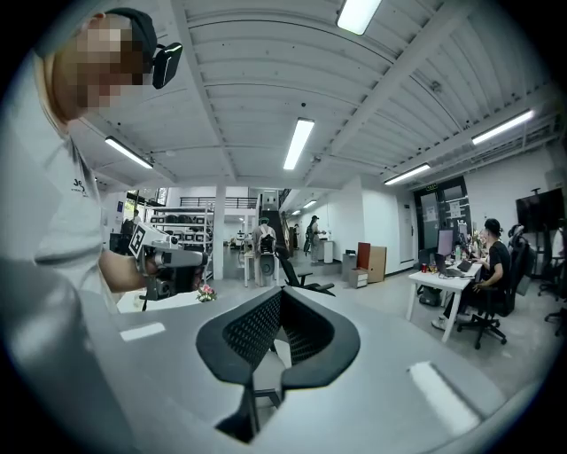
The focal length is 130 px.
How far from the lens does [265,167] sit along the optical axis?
3.25m

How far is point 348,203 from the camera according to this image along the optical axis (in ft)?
12.41

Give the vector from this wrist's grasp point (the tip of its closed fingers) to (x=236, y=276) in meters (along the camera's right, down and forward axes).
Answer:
(-1.399, 1.523, 3.483)

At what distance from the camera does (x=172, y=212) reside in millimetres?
3172

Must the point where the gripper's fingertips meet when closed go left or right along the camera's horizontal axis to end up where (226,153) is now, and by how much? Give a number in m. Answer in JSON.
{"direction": "left", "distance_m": 1.177}

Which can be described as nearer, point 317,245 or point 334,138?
point 334,138

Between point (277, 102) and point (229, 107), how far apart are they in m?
0.66

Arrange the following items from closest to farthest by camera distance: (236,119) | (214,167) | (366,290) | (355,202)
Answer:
1. (236,119)
2. (366,290)
3. (214,167)
4. (355,202)

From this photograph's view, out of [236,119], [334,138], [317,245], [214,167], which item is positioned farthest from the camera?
[317,245]

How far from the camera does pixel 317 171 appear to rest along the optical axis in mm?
3095

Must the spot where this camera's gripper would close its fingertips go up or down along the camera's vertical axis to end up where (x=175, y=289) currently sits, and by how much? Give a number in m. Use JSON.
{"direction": "down", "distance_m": 0.080}

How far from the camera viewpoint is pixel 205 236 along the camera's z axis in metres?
2.89

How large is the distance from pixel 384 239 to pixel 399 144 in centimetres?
246.4

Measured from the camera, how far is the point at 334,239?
443.3cm

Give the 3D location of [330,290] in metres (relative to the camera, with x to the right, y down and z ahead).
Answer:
(0.995, 1.522, 2.698)

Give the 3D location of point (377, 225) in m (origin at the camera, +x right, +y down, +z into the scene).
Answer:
(2.521, 0.114, 3.228)

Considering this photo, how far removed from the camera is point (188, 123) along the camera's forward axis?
1.57 metres

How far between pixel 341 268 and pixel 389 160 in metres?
3.30

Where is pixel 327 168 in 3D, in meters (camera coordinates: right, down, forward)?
(1.098, -1.362, 3.269)

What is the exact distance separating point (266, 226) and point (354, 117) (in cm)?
251.4

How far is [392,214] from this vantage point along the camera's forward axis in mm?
3369

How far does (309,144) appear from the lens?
7.628 ft

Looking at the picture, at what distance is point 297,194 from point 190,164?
3.39 m

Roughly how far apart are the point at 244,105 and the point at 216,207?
2762mm

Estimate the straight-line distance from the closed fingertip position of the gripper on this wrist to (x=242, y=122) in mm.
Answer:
2380

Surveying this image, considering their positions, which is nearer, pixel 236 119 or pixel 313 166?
pixel 236 119

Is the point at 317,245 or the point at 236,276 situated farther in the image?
the point at 317,245
